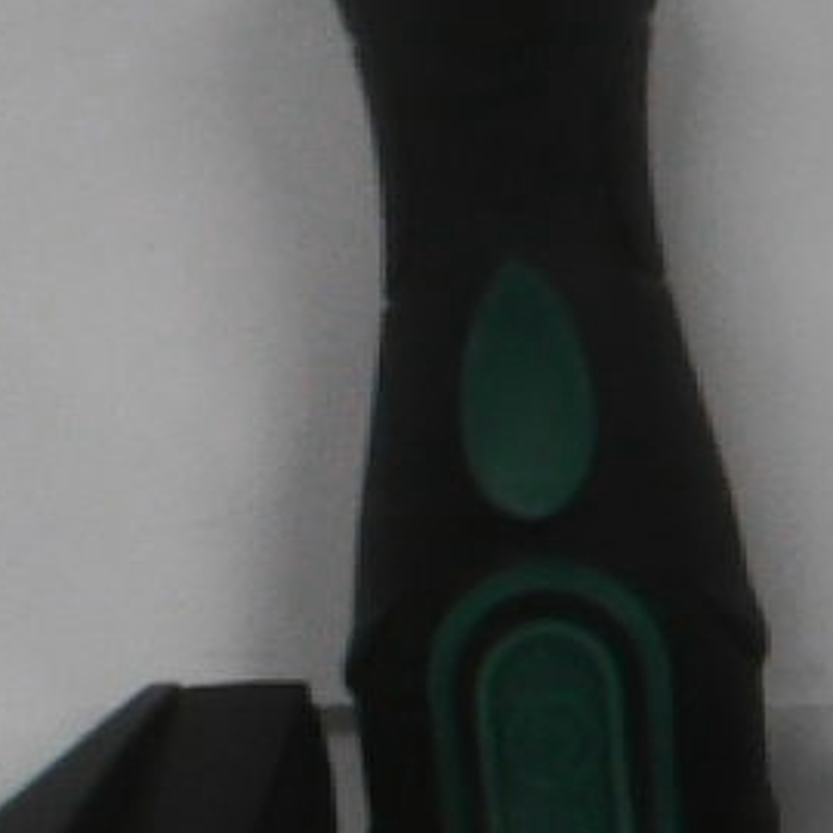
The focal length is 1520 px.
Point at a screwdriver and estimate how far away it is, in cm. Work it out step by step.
Location: (556, 652)
Opposite edges: (364, 480), (715, 457)
Apparent span = √((715 − 364)² + (480 − 457)²) = 352 px
Actual span ≈ 2.6 cm
Depth = focal length × actual span ÷ apparent span = 1520 × 2.6 ÷ 352 = 11.2 cm
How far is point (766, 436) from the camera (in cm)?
13.5
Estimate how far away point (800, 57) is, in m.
0.13
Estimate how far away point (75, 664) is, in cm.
13.7
